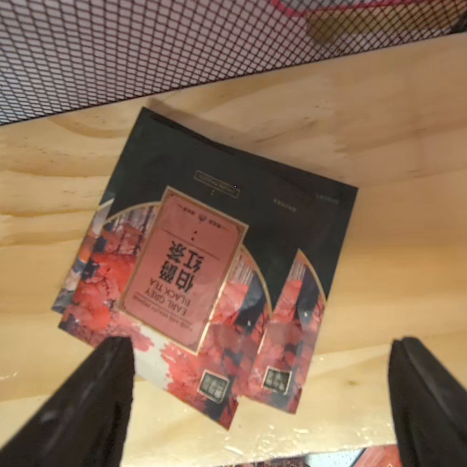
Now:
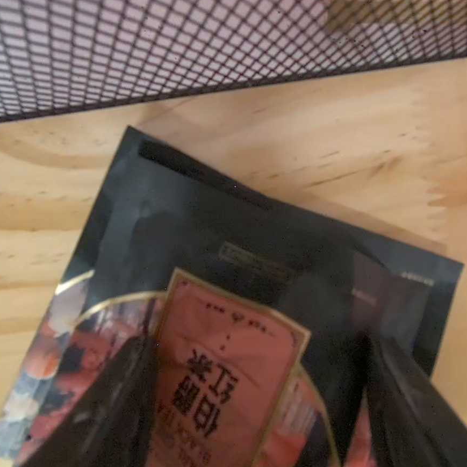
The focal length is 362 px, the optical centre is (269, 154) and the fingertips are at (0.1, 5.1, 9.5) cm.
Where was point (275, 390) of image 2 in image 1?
[227, 260]
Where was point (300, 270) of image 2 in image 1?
[243, 189]
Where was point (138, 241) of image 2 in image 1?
[144, 174]
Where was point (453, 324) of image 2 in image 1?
[352, 229]
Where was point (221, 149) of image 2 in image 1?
[200, 121]
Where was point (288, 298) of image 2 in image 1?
[235, 206]
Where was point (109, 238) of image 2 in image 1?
[130, 176]
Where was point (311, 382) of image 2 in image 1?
[250, 254]
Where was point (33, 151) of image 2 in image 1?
[86, 128]
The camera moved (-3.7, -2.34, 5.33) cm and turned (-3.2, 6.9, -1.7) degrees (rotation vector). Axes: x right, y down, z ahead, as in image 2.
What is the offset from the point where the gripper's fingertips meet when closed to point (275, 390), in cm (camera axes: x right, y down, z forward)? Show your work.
In image 1: (227, 260)
Lens distortion: small
Corrected for the turn = (227, 260) rotated by (3.2, -6.9, 1.7) degrees = (180, 238)
Parallax in y = 238 - 390 = -152 px
Pixels from centre = 238 - 154 = 84 px
Depth = (focal length * move down - pixels from centre * move ahead) / parallax = (362 * (-2.34) - 84 * 5.33) / (-152) = (-847.08 - 447.72) / (-152) = -1294.8 / (-152) = 8.5 cm
Right of the camera: about 0.1 cm
Down from the camera: about 5.2 cm
From the fingertips = (right, down, depth) - fingertips = (0.1, 5.2, 8.5) - (0.1, 5.1, 9.5) = (0.0, 0.1, -1.0) cm
Between the fingers? yes
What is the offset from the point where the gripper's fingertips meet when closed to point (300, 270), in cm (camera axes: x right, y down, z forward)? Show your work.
In image 1: (243, 189)
Lens distortion: small
Corrected for the turn = (243, 189) rotated by (3.2, -6.9, 1.7) degrees = (198, 168)
Parallax in x = 198 - 300 = -102 px
Pixels from centre = 198 - 269 = -71 px
Depth = (focal length * move right - pixels from centre * move ahead) / parallax = (362 * (-3.7) - (-71) * 5.33) / (-102) = (-1339.4 - (-378.43)) / (-102) = -960.97 / (-102) = 9.4 cm
Right of the camera: about 0.8 cm
Down from the camera: about 2.8 cm
From the fingertips = (right, down, depth) - fingertips = (0.8, 2.8, 9.4) - (0.1, 5.1, 9.5) = (0.7, -2.3, -0.1) cm
Between the fingers? no
